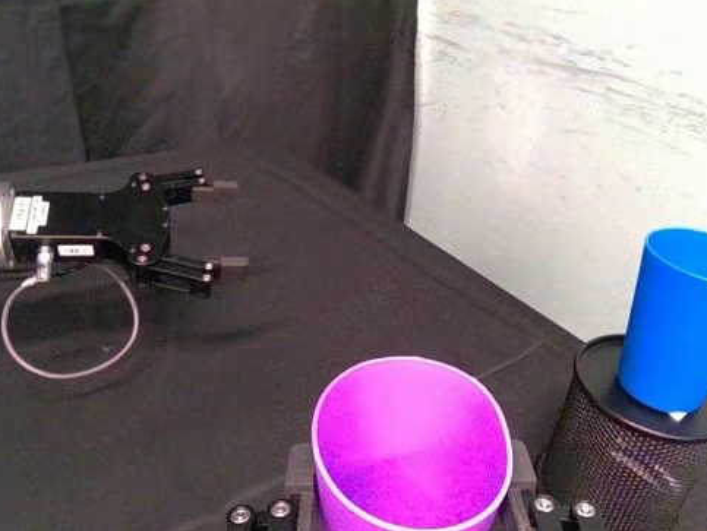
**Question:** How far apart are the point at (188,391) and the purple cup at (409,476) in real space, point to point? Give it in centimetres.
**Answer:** 28.2

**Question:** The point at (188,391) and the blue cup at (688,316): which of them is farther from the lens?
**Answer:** point at (188,391)

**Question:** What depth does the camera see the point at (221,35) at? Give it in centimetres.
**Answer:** 81.4

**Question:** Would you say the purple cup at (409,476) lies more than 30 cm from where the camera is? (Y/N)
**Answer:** N.

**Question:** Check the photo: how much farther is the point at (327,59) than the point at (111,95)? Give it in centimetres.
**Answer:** 12.1

